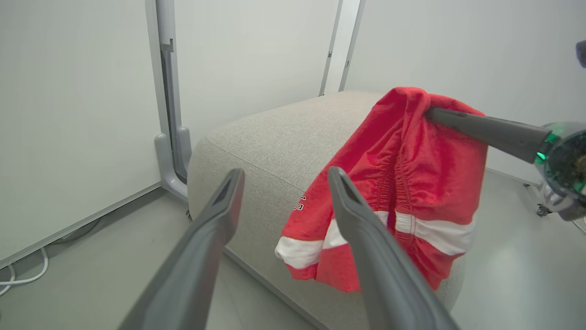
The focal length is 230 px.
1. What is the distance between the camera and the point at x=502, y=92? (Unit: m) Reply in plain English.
In this image, the depth of the point at x=502, y=92 is roughly 1.027 m.
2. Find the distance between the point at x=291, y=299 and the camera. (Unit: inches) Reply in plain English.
Seen from the camera, the point at x=291, y=299 lies at a depth of 17.0 in.
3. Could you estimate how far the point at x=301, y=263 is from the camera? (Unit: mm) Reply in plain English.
Measured from the camera, the point at x=301, y=263 is 278 mm away.
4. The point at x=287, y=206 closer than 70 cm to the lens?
yes
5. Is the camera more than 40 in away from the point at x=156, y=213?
no
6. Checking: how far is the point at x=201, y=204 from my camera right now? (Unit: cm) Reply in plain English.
In camera coordinates, the point at x=201, y=204 has a depth of 49.3 cm.
